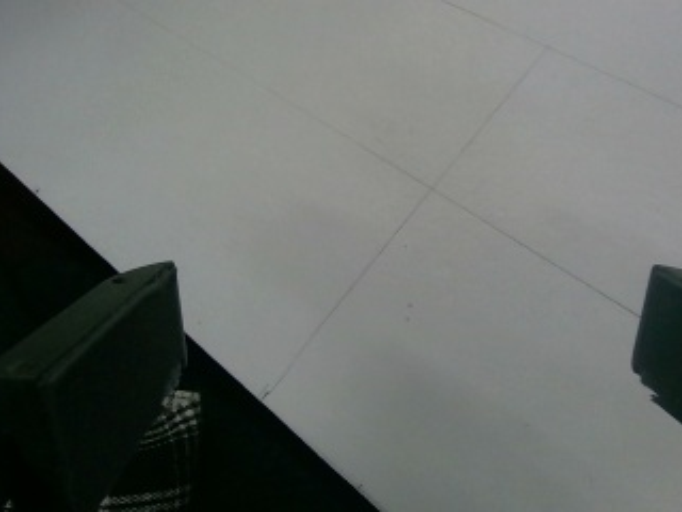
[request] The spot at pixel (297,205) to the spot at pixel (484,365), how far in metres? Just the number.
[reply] 0.102
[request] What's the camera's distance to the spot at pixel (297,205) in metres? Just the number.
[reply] 0.205
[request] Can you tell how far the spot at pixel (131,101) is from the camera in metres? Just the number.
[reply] 0.243
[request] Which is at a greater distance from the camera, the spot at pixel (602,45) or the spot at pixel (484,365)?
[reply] spot at pixel (602,45)
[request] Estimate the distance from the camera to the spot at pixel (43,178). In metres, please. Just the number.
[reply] 0.233
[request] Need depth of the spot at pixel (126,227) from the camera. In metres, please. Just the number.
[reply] 0.216
